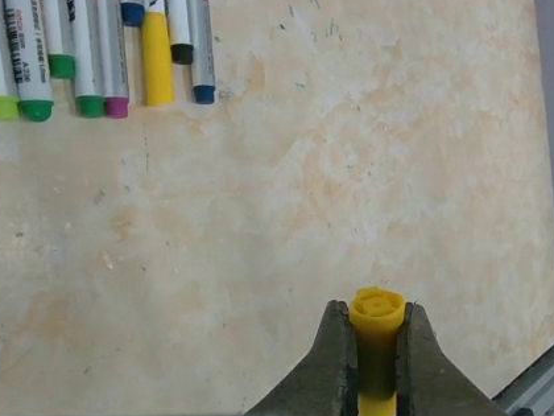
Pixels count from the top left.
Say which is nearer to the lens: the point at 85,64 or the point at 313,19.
The point at 85,64
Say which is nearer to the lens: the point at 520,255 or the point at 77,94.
The point at 77,94
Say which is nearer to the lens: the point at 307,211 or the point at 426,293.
The point at 307,211
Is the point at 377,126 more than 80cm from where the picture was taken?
No
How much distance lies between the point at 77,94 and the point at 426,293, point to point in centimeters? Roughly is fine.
Around 28cm
